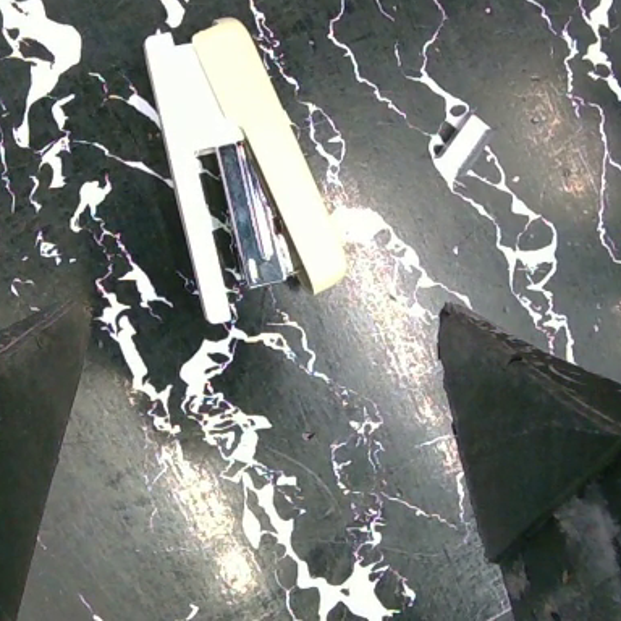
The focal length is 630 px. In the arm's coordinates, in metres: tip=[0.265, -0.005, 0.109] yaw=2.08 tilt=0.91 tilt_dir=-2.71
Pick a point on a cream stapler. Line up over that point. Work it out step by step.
Cream stapler: pixel (240, 175)
Where the gripper would land: (234, 296)
Gap right in the picture ~ -0.001 m
Gap up in the picture ~ 0.044 m
Picture right, in the arm's axes = (cos(yaw), sin(yaw)) = (cos(2.08), sin(2.08)) = (-0.487, 0.873)
Picture up, in the arm's axes = (-sin(yaw), cos(yaw)) = (-0.873, -0.487)
Move = gap right * picture right + gap up * picture up = -0.001 * (-0.487, 0.873) + 0.044 * (-0.873, -0.487) = (-0.038, -0.022) m
Goal = tip + move = (0.265, -0.005) + (-0.038, -0.022) = (0.227, -0.027) m
Length of the move = sqrt((-0.038)**2 + (-0.022)**2) = 0.044 m
Already lined up (within 0.02 m)? 0.044 >= 0.02, so no
